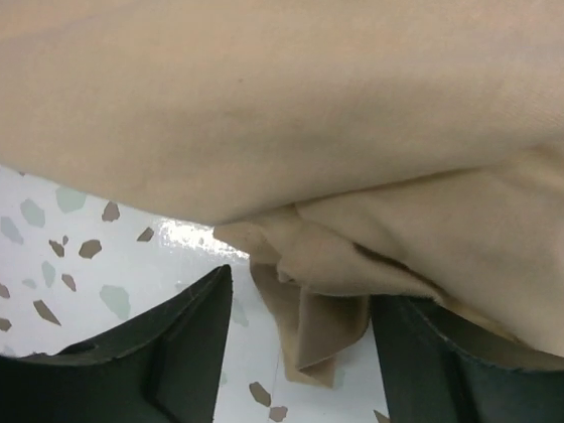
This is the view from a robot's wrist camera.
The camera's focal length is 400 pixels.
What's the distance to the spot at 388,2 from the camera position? 12 centimeters
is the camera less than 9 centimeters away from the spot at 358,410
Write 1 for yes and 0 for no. 0
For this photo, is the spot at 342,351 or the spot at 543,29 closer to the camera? the spot at 543,29
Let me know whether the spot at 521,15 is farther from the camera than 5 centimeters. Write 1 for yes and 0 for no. 1
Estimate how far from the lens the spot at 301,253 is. 13 centimeters
